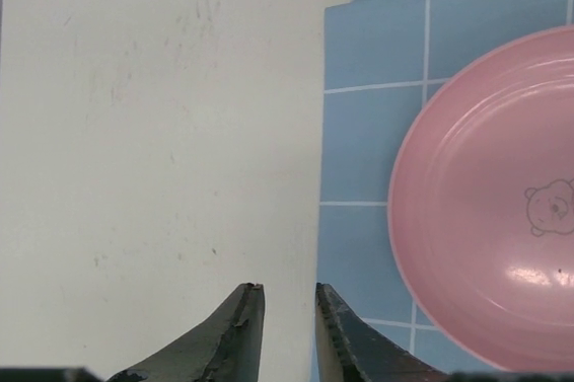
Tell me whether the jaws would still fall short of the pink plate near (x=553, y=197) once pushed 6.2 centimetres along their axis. Yes
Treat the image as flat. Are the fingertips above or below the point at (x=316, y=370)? Above
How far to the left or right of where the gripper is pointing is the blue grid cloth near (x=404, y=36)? 7.8 centimetres to the right
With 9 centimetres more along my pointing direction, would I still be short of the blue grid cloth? Yes
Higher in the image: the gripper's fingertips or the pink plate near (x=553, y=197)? The pink plate near (x=553, y=197)
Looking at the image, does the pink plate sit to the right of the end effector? Yes
